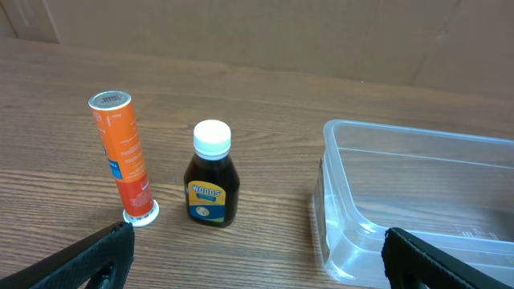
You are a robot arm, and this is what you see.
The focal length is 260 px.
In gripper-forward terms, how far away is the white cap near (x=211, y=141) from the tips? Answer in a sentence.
Depth-wise, along the approach, the white cap near (x=211, y=141) lies in front of the fingers by 11 centimeters.
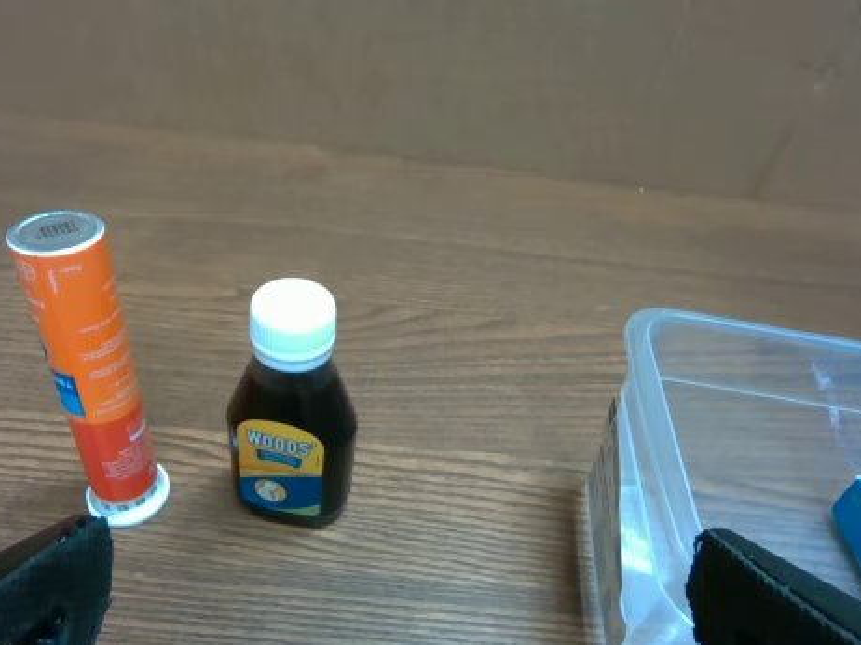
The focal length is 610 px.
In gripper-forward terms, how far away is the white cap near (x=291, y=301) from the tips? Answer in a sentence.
Depth-wise, along the approach, the white cap near (x=291, y=301) lies in front of the fingers by 12 centimeters.
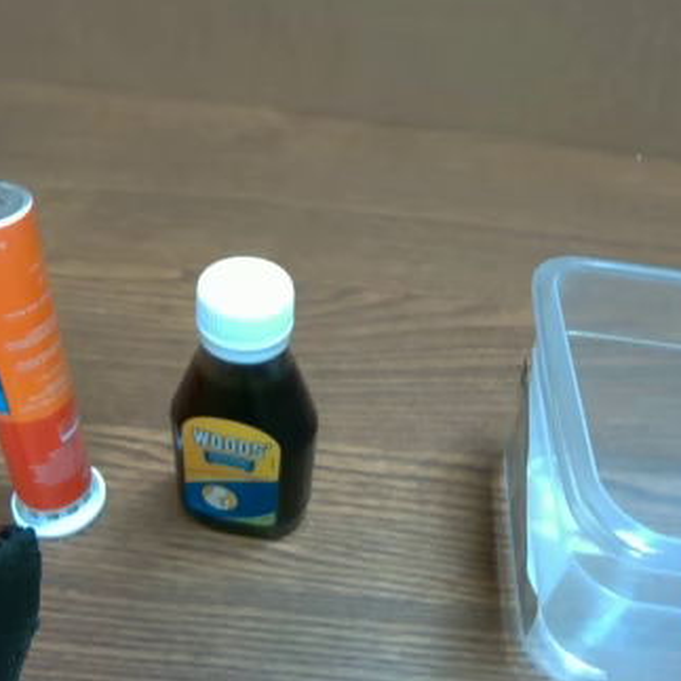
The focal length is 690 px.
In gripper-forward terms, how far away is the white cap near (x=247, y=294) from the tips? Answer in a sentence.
Depth-wise, along the approach, the white cap near (x=247, y=294) lies in front of the fingers by 12 centimeters.
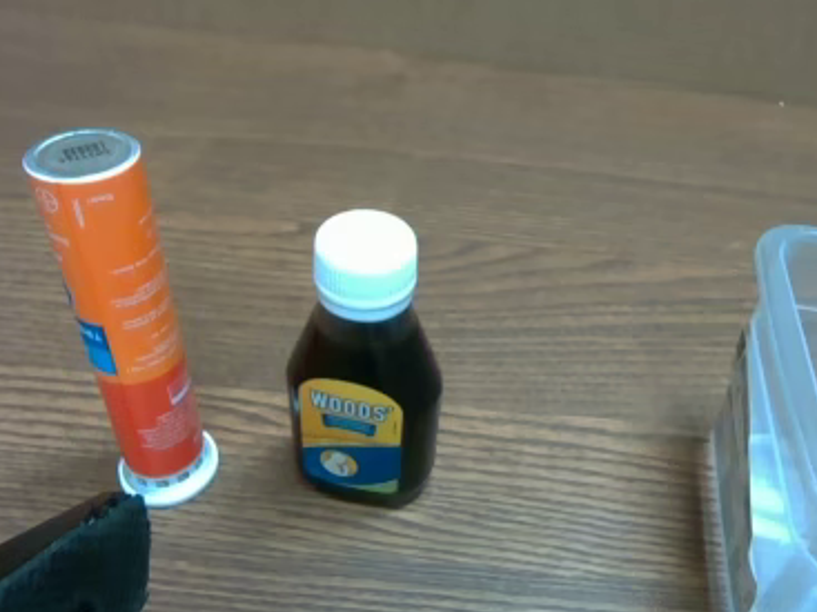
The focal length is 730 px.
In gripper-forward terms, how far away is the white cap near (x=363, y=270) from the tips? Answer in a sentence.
Depth-wise, along the approach, the white cap near (x=363, y=270) lies in front of the fingers by 11 centimeters.
